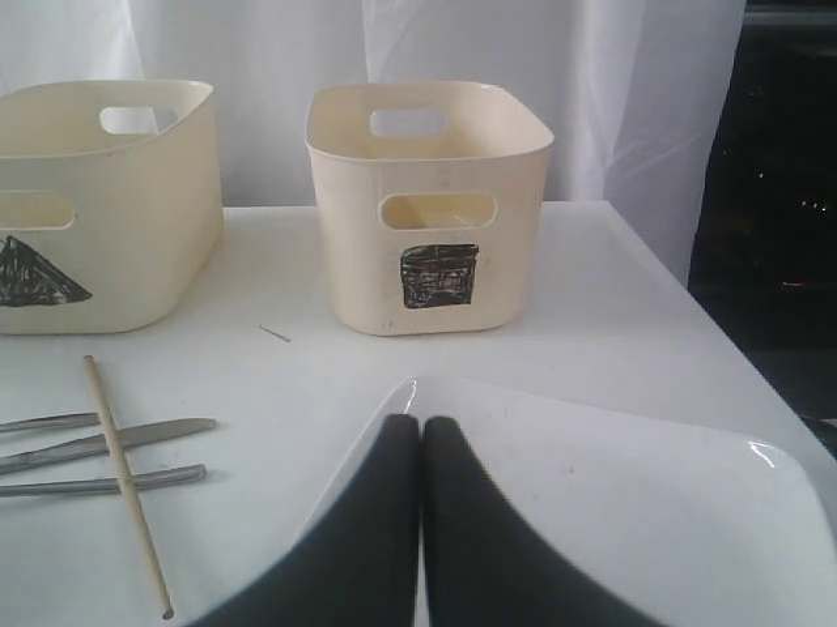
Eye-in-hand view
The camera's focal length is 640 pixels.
the circle bin located at [432, 214] span across = 14.3 centimetres
